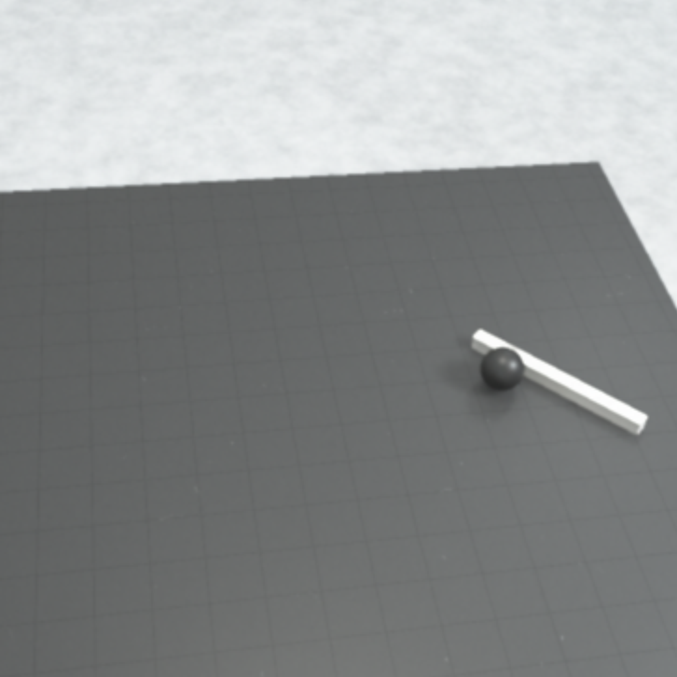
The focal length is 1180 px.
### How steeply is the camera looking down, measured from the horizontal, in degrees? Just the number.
43

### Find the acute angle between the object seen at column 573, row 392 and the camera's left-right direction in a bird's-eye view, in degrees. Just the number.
37

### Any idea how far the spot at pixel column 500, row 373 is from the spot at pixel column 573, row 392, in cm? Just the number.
7.6

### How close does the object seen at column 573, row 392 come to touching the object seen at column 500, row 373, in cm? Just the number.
0.6

